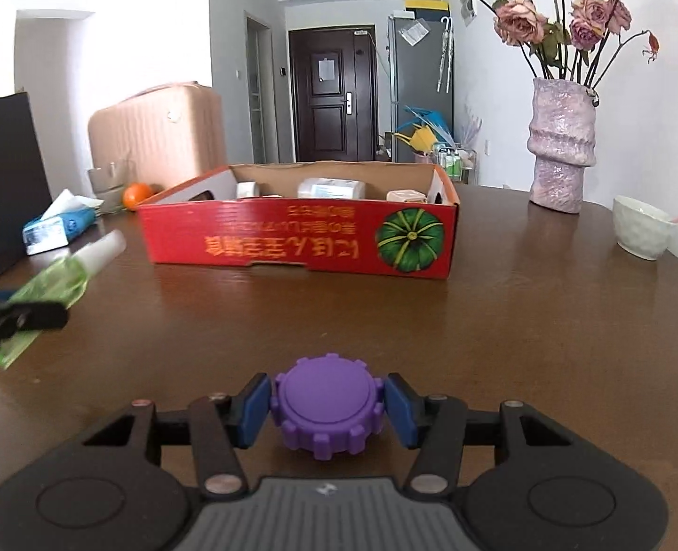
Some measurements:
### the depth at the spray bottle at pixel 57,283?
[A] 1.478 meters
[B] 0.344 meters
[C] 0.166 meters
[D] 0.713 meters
C

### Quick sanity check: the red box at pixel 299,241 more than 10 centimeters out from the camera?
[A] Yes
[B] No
A

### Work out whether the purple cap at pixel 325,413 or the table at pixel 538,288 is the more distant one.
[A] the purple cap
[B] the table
B

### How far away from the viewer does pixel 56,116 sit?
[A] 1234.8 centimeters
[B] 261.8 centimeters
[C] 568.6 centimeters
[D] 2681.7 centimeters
B

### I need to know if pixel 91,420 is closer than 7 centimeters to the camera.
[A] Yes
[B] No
B

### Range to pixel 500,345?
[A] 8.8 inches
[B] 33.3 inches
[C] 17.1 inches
A

